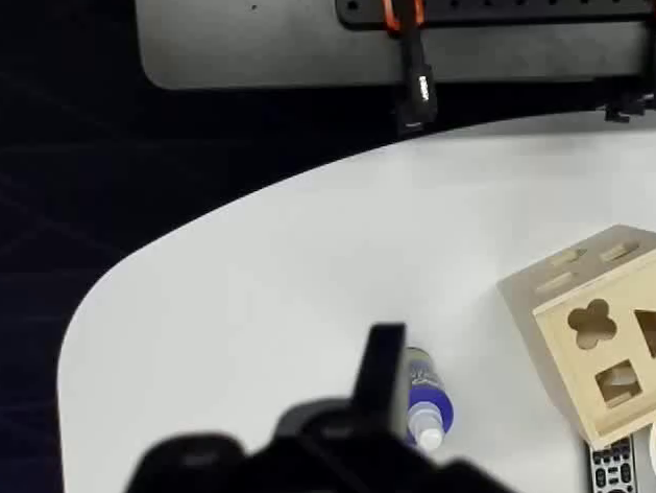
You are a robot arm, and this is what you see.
Question: How distant is the surface at (238,360) from the surface at (169,203)?
Answer: 2.7 feet

Question: Measure how much further back the surface at (140,169) is relative to the surface at (238,360).
Answer: 2.5 feet

Question: Estimate how far from the lens the surface at (46,164) is.
Answer: 5.1 feet

